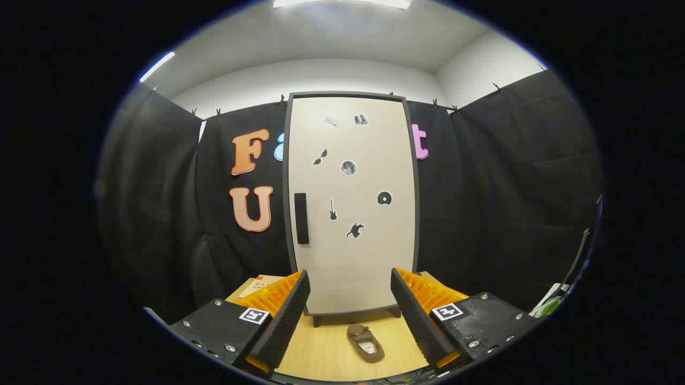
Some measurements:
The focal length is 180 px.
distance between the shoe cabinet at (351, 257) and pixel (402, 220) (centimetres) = 19.7
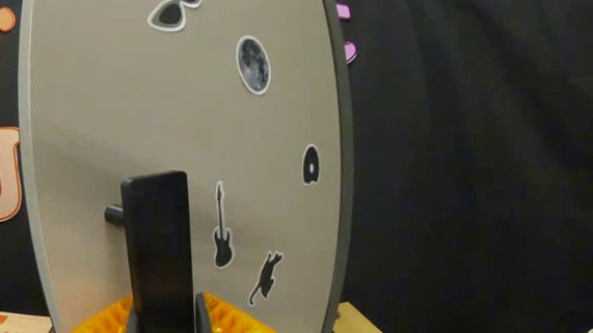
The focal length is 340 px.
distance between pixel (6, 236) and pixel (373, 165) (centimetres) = 95.4
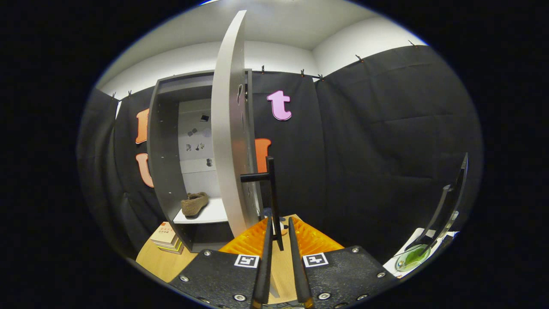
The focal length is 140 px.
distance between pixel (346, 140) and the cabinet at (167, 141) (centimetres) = 99.6
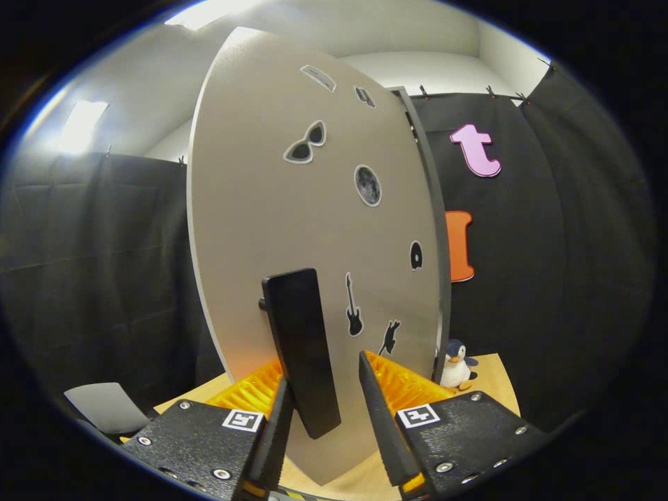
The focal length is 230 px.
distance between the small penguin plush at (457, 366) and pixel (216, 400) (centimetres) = 64.5
